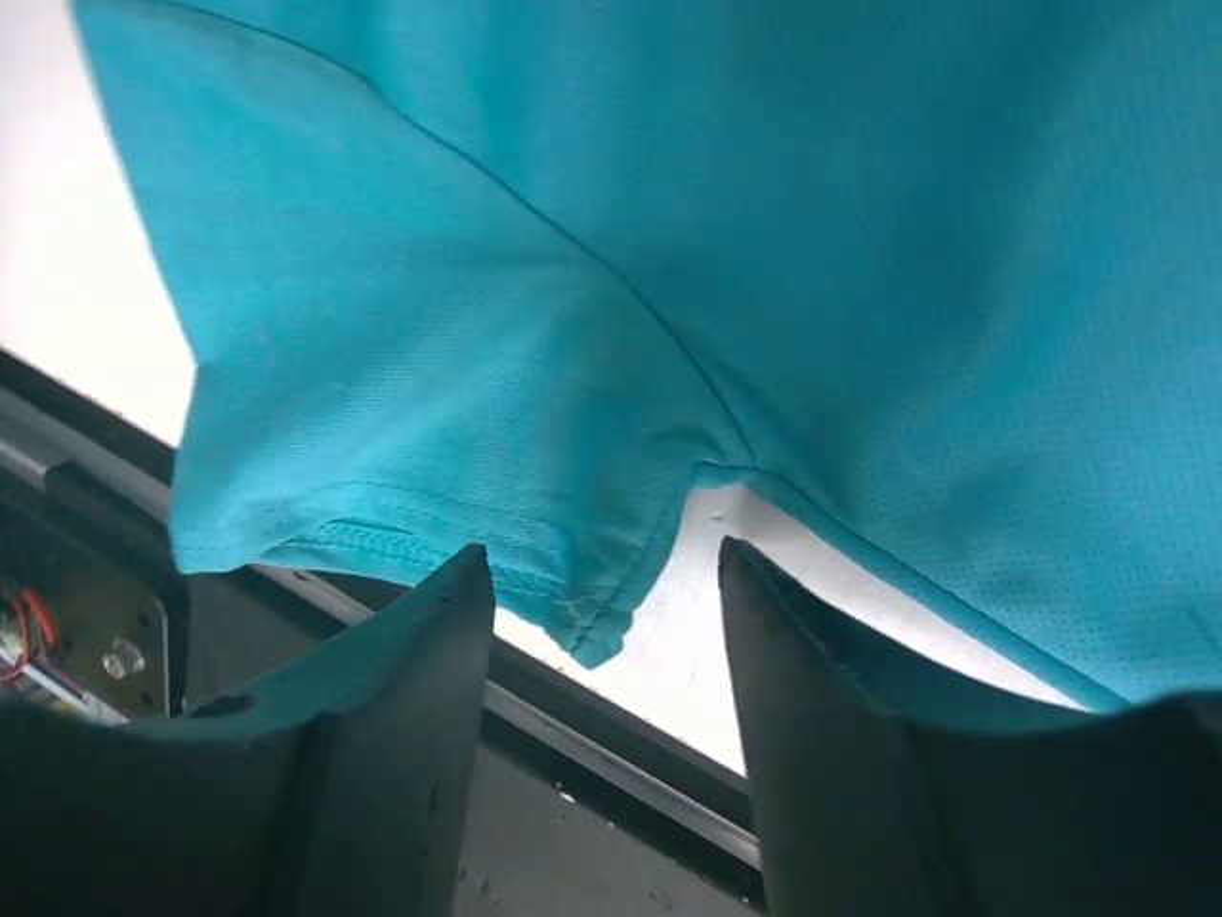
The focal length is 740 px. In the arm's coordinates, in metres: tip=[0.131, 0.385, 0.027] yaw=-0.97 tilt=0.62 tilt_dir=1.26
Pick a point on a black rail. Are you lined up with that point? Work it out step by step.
Black rail: pixel (611, 763)
Going straight down, the gripper lands at: (620, 547)
Gap right in the picture ≈ -0.010 m
Gap up in the picture ≈ -0.078 m
Picture right, in the arm's axes = (cos(yaw), sin(yaw)) = (cos(-0.97), sin(-0.97)) = (0.565, -0.825)
Picture up, in the arm's axes = (-sin(yaw), cos(yaw)) = (0.825, 0.565)
Move = gap right * picture right + gap up * picture up = -0.010 * (0.565, -0.825) + (-0.078) * (0.825, 0.565) = (-0.070, -0.036) m
Goal = tip + move = (0.131, 0.385) + (-0.070, -0.036) = (0.061, 0.349) m
Distance to move = sqrt((-0.070)^2 + (-0.036)^2) = 0.079 m
Lined up (within 0.02 m)? 0.079 >= 0.02, so no
